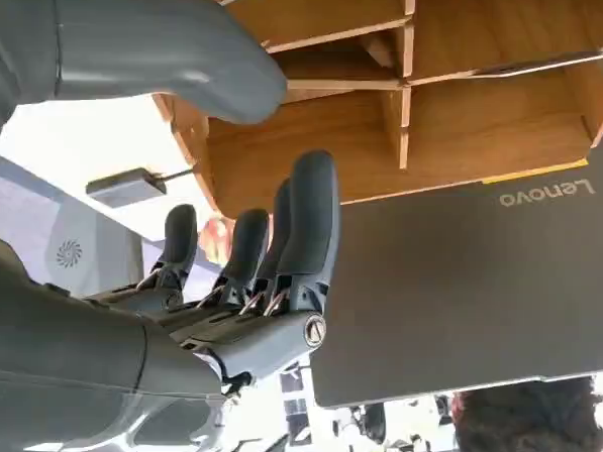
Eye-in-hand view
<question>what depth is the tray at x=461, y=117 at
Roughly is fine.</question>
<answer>24 cm</answer>
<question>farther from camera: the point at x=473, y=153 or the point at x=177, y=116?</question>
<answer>the point at x=473, y=153</answer>
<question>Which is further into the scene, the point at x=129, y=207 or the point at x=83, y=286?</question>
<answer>the point at x=83, y=286</answer>
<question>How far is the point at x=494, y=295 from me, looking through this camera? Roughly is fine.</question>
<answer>28 cm</answer>
